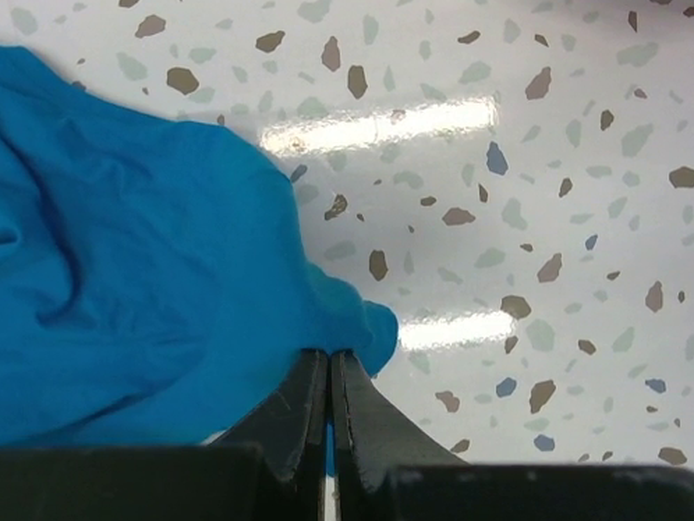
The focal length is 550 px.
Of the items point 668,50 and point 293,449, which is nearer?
point 293,449

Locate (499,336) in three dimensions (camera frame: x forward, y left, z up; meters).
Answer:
(0.377, -0.105, -0.052)

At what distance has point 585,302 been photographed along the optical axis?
0.374 meters

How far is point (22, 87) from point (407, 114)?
0.245 meters

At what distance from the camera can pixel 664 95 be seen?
0.357 m

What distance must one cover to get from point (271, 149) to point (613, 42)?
0.227 metres

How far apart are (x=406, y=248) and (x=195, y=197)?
140 millimetres

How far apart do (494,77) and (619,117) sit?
8.5cm

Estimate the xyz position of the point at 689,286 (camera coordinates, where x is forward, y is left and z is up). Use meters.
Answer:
(0.373, -0.232, -0.018)

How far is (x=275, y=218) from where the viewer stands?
296 mm

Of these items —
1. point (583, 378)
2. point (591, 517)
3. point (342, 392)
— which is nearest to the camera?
point (591, 517)

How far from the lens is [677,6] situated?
1.150 ft

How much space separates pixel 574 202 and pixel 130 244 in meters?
0.293

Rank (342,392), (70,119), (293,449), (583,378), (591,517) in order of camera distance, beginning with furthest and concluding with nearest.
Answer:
1. (583,378)
2. (70,119)
3. (342,392)
4. (293,449)
5. (591,517)

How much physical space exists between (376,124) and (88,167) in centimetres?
18.7

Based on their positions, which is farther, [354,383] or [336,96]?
[336,96]

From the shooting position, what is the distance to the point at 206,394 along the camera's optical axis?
1.169 ft

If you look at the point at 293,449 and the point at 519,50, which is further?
the point at 519,50

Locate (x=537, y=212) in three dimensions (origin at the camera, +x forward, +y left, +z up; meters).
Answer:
(0.367, -0.125, 0.031)

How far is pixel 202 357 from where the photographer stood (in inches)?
13.96

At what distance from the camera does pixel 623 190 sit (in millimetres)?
365

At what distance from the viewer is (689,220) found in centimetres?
36.7

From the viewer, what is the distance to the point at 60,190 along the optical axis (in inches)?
13.72
